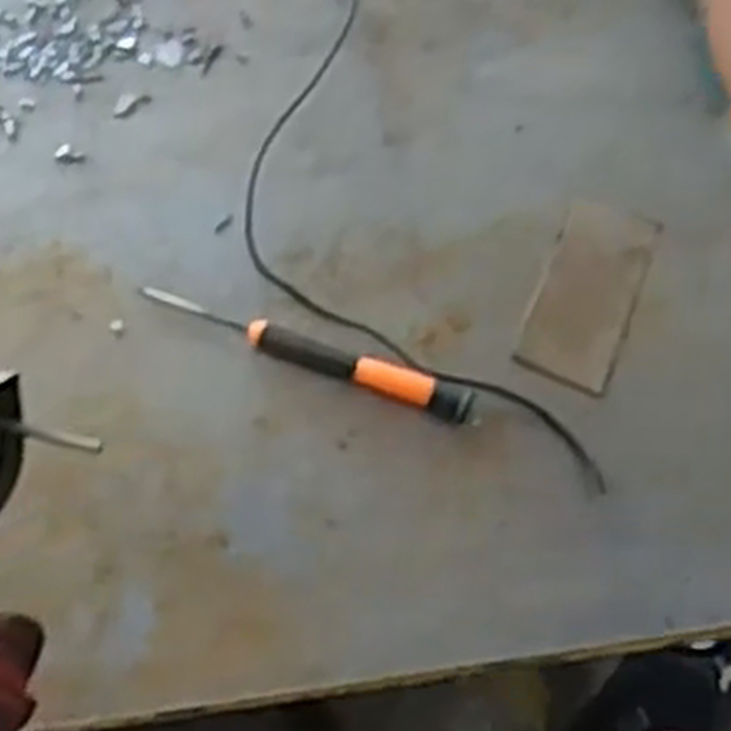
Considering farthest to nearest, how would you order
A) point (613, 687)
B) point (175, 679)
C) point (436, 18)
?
point (613, 687) > point (436, 18) > point (175, 679)

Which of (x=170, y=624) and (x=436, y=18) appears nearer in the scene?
(x=170, y=624)

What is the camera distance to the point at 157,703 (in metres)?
0.526

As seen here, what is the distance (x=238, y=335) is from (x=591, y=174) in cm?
16.8

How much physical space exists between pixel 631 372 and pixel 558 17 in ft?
0.532

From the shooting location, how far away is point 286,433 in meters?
0.543

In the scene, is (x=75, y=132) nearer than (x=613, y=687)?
Yes

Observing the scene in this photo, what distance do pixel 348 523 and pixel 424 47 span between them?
0.214 meters

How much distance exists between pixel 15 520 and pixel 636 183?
0.980 ft

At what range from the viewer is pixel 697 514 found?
553mm

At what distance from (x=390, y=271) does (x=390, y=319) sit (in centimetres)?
2.1

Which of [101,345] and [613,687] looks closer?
[101,345]

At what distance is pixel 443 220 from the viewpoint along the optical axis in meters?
0.569

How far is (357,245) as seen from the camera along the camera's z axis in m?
0.565

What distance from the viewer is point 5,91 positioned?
568 mm

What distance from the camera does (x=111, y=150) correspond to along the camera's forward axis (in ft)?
1.864

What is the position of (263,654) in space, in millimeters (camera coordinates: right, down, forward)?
(-41, 115, 531)

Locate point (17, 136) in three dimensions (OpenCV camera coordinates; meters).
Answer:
(-0.154, -0.101, 0.566)

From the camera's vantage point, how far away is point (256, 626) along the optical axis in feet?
1.750

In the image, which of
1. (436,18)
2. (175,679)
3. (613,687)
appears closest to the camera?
(175,679)

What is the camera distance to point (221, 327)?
54.9cm

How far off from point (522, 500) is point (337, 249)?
0.130 meters

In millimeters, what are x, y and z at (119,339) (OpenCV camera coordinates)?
(-104, -11, 547)
